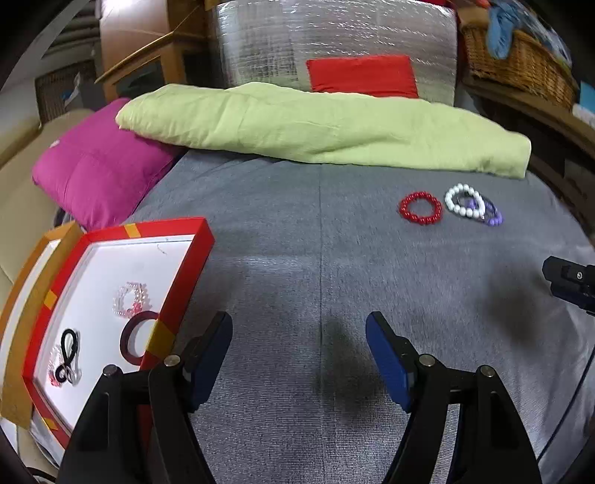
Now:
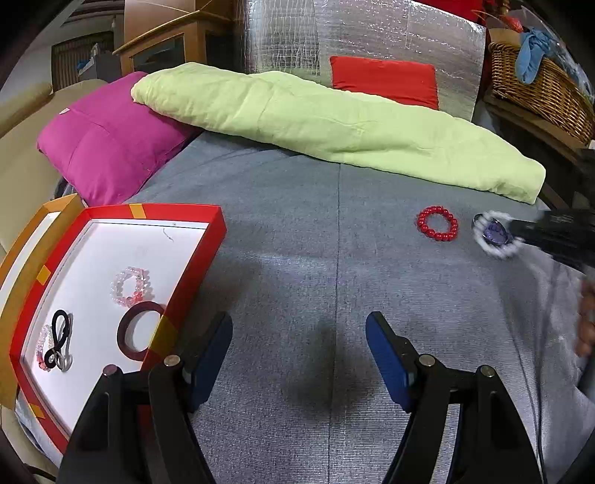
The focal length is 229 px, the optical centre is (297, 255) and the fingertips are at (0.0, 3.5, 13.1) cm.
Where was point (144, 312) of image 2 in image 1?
[143, 321]
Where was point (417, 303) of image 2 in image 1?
[403, 287]
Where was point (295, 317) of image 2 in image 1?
[282, 312]
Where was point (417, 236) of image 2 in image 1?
[400, 222]
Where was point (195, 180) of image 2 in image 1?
[185, 196]
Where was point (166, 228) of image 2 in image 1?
[160, 243]
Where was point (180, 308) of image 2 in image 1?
[174, 313]
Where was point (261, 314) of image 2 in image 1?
[250, 312]
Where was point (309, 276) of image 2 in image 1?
[294, 273]
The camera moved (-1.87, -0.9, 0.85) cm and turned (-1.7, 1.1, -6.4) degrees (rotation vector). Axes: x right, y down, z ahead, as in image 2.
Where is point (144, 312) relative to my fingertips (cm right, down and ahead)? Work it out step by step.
Match in image 1: (143, 321)
Lens distortion: large, but it has little effect on this depth
Corrected for the turn = (143, 321) rotated by (1.7, -1.1, 6.4) degrees = (132, 297)
Parallax in y = 297 - 312 = -15 px
Pixels from centre = 297 - 255 = 42 px
Depth = (focal length × move down - pixels from centre × move ahead) / parallax = (229 × (-0.9) - 42 × 0.85) / (-15) = (-206.1 - 35.7) / (-15) = -241.8 / (-15) = 16.1 cm
Right of the camera ≈ -13.3 cm
Down from the camera ≈ 5.0 cm
Offset = (right, down, depth) - fingertips = (-13.3, 5.0, 16.1) - (0.0, 3.5, 13.1) = (-13.3, 1.5, 3.0) cm
Would the fingertips close on that exact spot? no
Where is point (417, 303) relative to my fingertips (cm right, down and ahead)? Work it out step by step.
Match in image 1: (403, 287)
Lens distortion: too large to triangulate
Estimated depth ≈ 16.9 cm
Right of the camera ≈ 10.0 cm
Down from the camera ≈ 4.0 cm
Offset = (right, down, depth) - fingertips = (10.0, 4.0, 16.9) - (0.0, 3.5, 13.1) = (10.0, 0.5, 3.8) cm
Would the fingertips close on that exact spot? no
